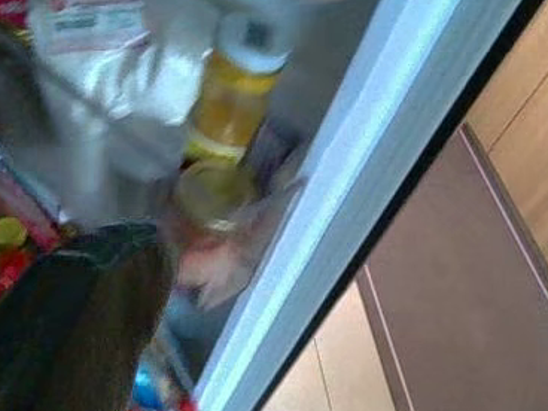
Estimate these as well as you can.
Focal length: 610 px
<question>What's the distance to the spot at pixel column 332, row 227 from the camera position? Round it.</question>
<answer>40 cm</answer>
<question>Depth check: is the spot at pixel column 227, row 72 in front of the spot at pixel column 259, row 389 from the camera's point of view?</question>
<answer>Yep</answer>
<question>Checking: how far is the spot at pixel column 262, row 322 from my camera right now? Round it.</question>
<answer>51 cm</answer>
